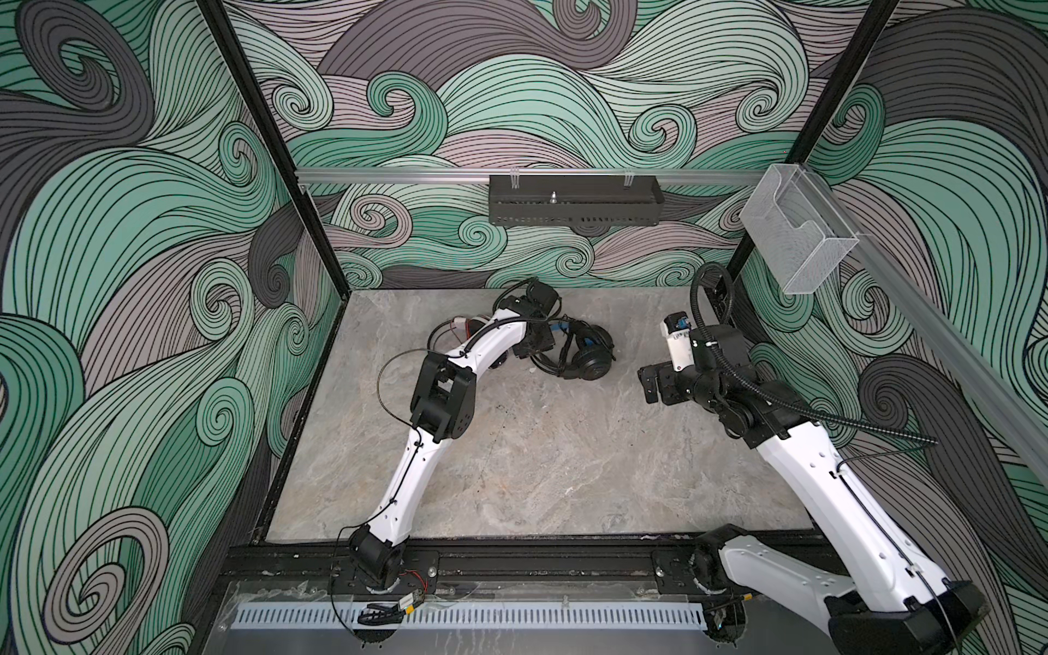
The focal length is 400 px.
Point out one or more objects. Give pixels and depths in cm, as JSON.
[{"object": "white slotted cable duct", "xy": [245, 616], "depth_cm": 70.6}, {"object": "black base mounting rail", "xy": [537, 575], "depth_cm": 76.1}]
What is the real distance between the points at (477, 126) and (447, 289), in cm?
49.9
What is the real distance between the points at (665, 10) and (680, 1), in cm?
2.8
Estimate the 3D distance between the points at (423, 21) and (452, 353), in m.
0.643
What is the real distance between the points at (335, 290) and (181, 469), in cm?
67.2
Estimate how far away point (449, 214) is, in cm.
109.6
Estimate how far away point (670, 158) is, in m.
0.972
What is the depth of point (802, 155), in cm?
93.0
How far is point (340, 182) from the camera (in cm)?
101.8
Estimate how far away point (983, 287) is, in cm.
58.5
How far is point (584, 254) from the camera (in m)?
1.205
